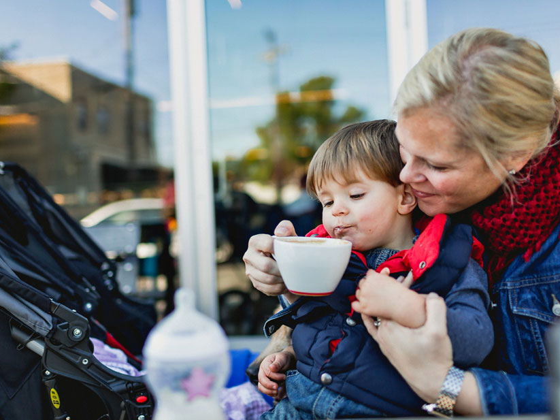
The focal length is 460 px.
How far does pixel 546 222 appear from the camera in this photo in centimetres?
105

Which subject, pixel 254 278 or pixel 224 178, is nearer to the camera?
pixel 254 278

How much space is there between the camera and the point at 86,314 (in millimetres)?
1565

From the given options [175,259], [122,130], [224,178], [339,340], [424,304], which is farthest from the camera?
[122,130]

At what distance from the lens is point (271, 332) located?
1227mm

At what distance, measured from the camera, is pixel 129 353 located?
1.65 meters

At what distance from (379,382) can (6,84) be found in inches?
309

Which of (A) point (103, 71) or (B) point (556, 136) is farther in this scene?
(A) point (103, 71)

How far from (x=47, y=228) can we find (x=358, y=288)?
1.41 m

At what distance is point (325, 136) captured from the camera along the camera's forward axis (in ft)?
26.0

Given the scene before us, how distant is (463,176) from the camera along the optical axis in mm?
989

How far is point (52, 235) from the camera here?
6.12ft

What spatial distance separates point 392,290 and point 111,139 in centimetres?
928

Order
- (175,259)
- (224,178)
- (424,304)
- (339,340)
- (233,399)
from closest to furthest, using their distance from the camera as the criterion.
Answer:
(424,304), (339,340), (233,399), (175,259), (224,178)

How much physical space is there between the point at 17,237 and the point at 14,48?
595 centimetres

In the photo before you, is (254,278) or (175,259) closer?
(254,278)

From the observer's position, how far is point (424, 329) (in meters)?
0.84

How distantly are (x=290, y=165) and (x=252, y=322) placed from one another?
14.2 ft

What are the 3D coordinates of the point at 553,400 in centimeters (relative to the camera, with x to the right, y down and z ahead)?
(30, 21, 51)

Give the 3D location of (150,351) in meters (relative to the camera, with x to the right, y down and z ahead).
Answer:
(-0.17, 0.18, 0.60)

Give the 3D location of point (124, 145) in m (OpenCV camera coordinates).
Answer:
(-3.15, -1.30, 9.35)

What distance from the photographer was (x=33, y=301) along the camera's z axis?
1249mm

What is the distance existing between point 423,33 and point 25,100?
7.48m
